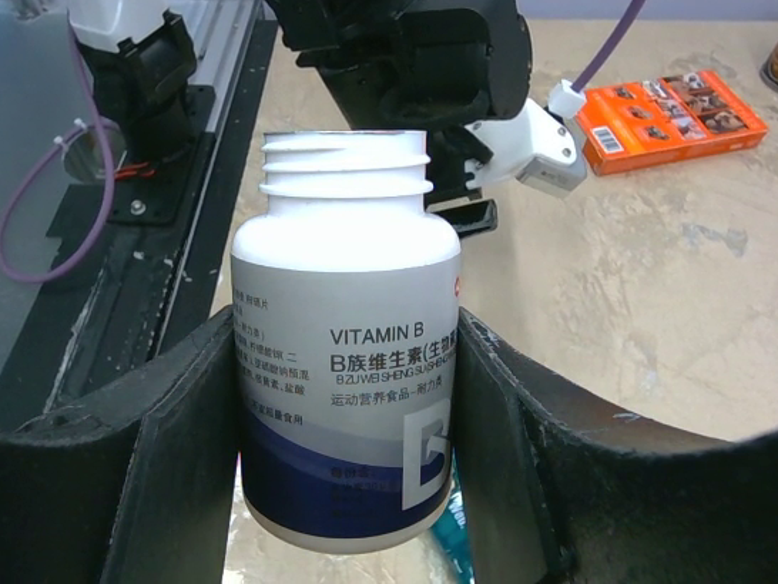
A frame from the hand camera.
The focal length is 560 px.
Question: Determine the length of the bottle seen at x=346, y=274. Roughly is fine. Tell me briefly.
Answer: Maybe 8 cm.

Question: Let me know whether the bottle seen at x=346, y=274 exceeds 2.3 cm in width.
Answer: yes

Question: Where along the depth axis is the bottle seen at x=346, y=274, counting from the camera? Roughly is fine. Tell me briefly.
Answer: Looks like 10 cm.

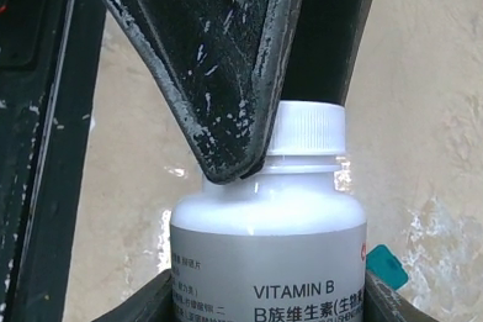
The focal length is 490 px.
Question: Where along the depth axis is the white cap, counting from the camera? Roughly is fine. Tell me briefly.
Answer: Looks like 11 cm.

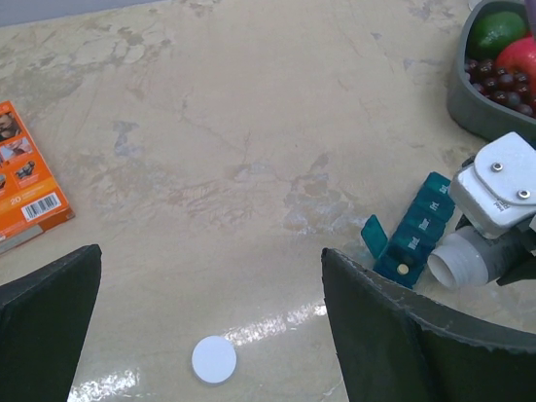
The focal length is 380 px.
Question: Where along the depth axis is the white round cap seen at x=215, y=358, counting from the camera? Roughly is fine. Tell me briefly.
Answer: Looks like 33 cm.

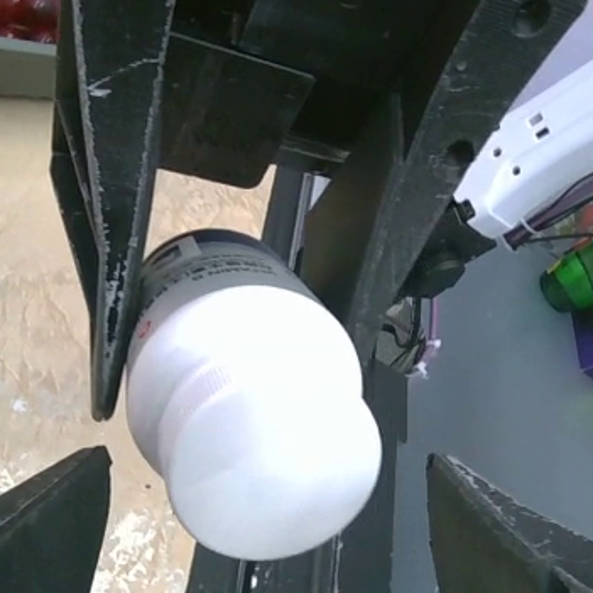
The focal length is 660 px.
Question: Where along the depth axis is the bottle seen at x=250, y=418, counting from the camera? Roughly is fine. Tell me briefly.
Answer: Looks like 11 cm.

